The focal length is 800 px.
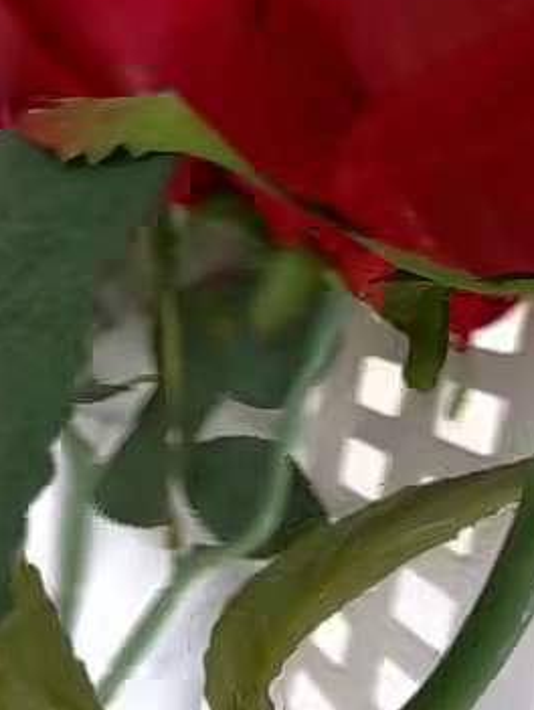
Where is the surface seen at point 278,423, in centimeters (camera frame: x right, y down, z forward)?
(0.3, 2.1, 24.3)

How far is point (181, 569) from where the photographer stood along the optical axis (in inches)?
9.49

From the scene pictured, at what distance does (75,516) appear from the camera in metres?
0.227

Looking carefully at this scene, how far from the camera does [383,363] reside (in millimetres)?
230

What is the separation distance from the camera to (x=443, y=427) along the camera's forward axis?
204 mm

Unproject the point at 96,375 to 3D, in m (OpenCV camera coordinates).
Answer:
(-0.047, 0.006, 0.222)

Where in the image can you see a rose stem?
(510, 619)

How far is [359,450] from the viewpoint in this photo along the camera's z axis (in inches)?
9.33

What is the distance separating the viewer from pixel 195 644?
0.246m

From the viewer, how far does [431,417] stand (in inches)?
8.25

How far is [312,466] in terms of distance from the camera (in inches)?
10.01
